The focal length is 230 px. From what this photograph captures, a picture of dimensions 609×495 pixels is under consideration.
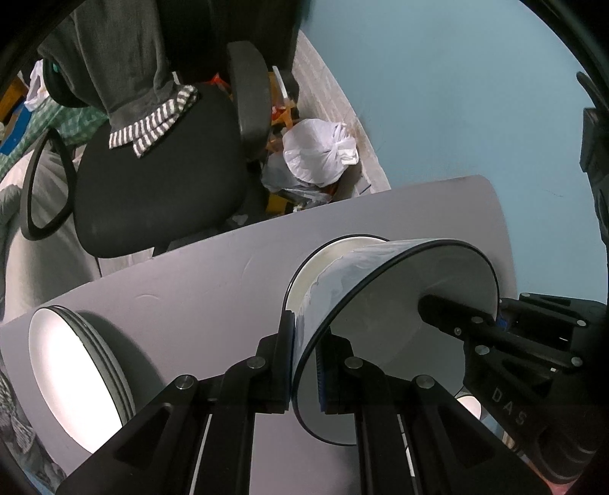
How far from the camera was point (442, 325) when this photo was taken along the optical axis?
105 mm

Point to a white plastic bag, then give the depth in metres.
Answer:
(320, 152), 0.545 metres

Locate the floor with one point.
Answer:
(457, 95)

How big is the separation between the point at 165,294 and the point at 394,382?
0.189 meters

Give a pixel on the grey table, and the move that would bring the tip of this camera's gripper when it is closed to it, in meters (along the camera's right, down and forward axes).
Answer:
(190, 286), offset (-0.096, -0.010, 0.051)

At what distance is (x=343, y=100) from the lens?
20.96 inches

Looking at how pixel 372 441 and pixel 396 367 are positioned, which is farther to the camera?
pixel 396 367

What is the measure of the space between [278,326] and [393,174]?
44.2cm

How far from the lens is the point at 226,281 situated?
0.614 feet

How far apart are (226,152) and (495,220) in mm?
475

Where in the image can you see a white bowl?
(335,251)

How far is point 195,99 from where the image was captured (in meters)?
0.390

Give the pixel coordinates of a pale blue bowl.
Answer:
(381,324)

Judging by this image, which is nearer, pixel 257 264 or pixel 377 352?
pixel 377 352

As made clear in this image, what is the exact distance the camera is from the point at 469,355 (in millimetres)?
70

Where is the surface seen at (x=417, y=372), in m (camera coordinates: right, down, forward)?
(0.075, 0.076, 0.126)

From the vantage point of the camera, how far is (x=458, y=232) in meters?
0.223

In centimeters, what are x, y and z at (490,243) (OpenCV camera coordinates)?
(24.6, -1.8, 23.0)

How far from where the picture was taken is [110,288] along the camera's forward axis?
168 mm

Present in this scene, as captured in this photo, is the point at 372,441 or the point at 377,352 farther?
the point at 377,352

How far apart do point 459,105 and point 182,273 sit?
416 mm

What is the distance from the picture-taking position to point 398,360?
0.135 meters

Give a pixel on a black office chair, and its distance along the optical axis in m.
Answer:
(152, 183), 0.383 m
